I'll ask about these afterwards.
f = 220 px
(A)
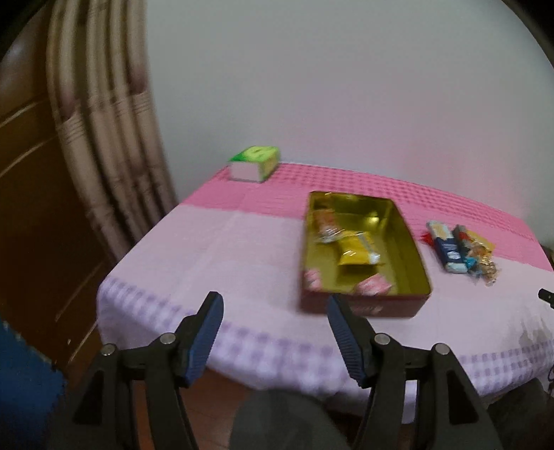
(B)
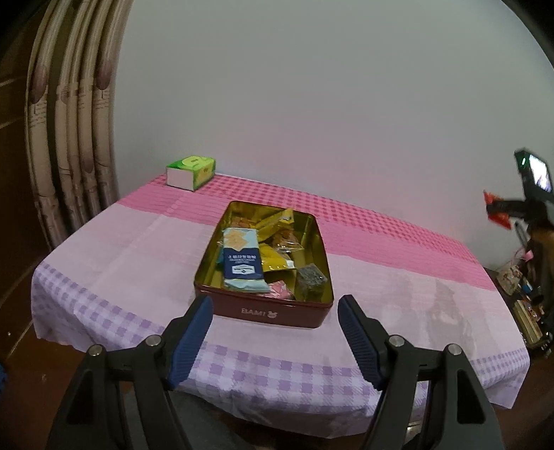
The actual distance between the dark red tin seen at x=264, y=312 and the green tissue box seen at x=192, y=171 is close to 0.425 m.
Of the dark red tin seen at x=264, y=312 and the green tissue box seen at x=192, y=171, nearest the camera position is the dark red tin.
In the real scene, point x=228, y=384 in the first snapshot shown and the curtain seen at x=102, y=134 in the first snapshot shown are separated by 0.974 m, point to point.
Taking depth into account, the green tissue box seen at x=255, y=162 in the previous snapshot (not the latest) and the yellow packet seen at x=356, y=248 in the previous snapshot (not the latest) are 0.344 m apart.
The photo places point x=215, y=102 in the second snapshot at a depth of 0.587 m.
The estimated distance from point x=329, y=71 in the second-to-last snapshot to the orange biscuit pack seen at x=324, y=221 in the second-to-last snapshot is 0.437 m.
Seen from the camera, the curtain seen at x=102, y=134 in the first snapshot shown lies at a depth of 0.529 m.
